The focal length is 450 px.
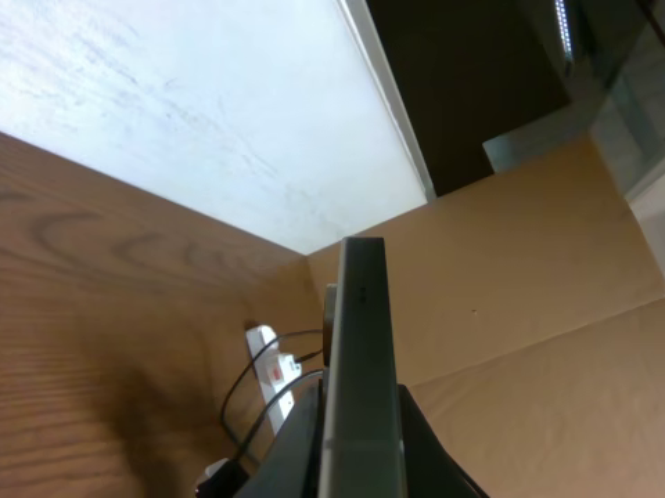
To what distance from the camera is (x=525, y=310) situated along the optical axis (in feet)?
3.261

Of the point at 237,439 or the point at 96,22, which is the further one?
the point at 237,439

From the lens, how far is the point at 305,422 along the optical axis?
75mm

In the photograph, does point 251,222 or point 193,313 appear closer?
point 193,313

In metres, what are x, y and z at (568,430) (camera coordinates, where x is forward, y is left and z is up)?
(0.920, -0.506, -0.391)

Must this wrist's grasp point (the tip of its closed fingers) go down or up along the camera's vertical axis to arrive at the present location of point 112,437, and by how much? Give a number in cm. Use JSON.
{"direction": "down", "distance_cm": 14.8}

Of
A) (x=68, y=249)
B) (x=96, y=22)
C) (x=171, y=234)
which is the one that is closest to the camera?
(x=96, y=22)

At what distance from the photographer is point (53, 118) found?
1.556 feet

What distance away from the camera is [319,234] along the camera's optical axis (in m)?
1.098

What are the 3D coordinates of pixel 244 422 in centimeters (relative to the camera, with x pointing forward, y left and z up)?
(65.7, 12.5, -25.0)

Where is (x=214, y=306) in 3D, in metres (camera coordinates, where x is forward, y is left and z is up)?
(0.709, 0.181, -0.088)

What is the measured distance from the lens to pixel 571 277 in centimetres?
96.9

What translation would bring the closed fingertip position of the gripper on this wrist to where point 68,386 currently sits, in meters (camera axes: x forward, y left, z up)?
(0.331, 0.245, -0.091)

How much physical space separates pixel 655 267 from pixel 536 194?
0.976 feet

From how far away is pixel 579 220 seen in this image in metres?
0.980

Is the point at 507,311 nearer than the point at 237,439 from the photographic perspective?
No

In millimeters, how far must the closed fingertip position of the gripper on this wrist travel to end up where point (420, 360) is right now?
1014

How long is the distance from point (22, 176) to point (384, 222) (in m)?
0.819

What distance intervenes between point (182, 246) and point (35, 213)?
0.779 feet

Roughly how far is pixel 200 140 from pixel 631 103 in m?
3.350

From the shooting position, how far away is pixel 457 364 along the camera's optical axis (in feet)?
3.373

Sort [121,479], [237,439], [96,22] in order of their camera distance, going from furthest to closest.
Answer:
[237,439] → [121,479] → [96,22]

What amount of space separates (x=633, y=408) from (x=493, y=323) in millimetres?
330

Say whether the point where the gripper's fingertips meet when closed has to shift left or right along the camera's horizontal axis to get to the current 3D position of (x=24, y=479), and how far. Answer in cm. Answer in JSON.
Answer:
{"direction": "left", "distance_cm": 24.2}

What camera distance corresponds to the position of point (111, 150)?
551mm

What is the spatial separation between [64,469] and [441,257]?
2.843 ft

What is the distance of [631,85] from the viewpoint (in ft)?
9.609
